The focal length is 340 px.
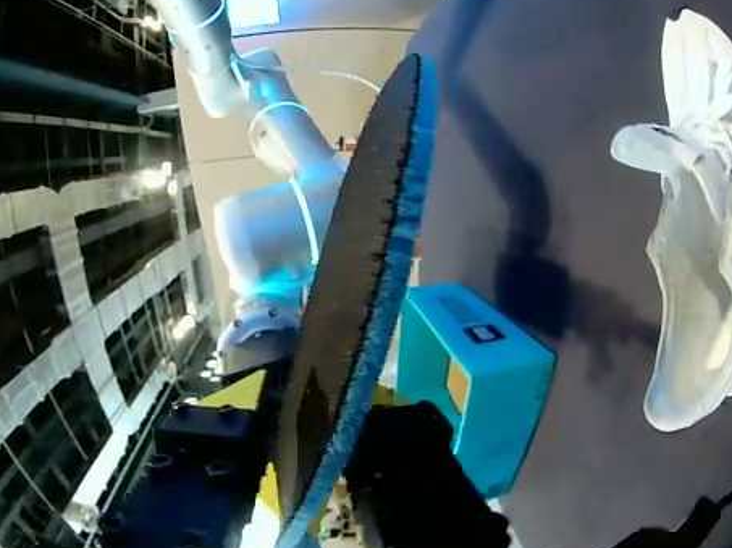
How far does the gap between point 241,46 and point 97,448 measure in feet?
23.315

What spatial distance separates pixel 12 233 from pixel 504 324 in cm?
543.0

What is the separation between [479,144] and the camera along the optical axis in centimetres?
59.0

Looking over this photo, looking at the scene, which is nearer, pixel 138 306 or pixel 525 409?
pixel 525 409

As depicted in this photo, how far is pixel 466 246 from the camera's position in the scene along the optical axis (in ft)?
2.322

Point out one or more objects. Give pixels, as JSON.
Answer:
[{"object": "shoe", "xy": [702, 251]}, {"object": "insole", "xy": [364, 299]}]

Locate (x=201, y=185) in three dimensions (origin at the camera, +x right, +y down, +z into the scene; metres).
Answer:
(-1.115, -0.603, 2.081)

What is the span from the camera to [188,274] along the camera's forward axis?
23.026 ft

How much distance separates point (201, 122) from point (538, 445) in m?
2.304

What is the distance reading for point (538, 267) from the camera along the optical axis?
0.460 metres

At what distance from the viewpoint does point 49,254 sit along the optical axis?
353.4 cm

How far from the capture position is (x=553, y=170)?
39.8cm

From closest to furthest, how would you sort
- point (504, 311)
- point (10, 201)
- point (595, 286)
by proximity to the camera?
point (595, 286)
point (504, 311)
point (10, 201)

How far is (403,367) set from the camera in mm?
800

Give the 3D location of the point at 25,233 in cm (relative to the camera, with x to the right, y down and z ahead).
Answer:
(-490.1, -46.2, 308.3)

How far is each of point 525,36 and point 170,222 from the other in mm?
7760

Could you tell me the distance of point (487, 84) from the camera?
51.3 cm

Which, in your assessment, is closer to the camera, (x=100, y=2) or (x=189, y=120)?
(x=189, y=120)
